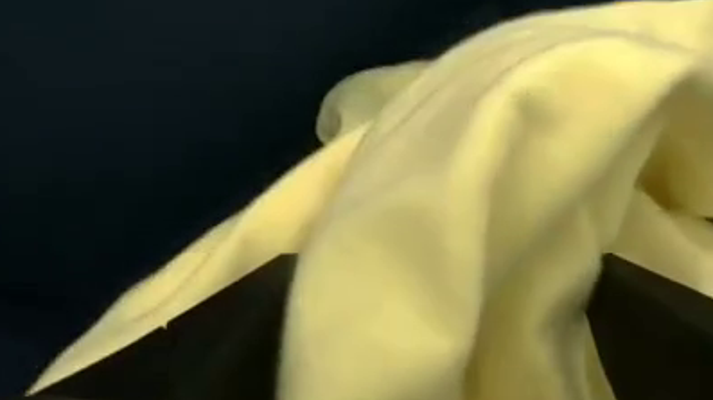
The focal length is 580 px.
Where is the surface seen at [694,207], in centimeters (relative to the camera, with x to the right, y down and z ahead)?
(7.5, 0.2, 12.4)

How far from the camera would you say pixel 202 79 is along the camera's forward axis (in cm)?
18.8

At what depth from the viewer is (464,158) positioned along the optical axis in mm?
88

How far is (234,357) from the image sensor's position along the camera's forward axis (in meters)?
0.073

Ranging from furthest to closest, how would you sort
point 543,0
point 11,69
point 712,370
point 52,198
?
1. point 543,0
2. point 52,198
3. point 11,69
4. point 712,370

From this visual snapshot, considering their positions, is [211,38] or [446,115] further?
[211,38]

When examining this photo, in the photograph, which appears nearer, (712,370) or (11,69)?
(712,370)

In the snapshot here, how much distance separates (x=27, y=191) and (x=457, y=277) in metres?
0.139

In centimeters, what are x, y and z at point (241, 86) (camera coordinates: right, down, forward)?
(-3.9, -3.9, 20.2)

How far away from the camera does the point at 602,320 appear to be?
9.7 cm

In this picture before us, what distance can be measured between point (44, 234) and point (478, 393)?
146mm

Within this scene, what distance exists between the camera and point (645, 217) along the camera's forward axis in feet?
0.382

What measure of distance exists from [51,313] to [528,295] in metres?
0.171

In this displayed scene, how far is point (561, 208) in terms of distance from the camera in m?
0.092

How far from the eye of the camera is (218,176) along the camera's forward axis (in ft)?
0.734

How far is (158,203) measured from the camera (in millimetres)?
211

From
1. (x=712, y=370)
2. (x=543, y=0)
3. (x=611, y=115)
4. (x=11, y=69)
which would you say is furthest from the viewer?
(x=543, y=0)

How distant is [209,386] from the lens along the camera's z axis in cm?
6.7

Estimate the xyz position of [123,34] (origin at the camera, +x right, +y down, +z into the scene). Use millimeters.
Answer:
(-63, -45, 159)

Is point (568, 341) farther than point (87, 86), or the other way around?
point (87, 86)

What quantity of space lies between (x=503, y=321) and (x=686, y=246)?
0.164 ft

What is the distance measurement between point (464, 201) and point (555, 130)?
0.021 metres
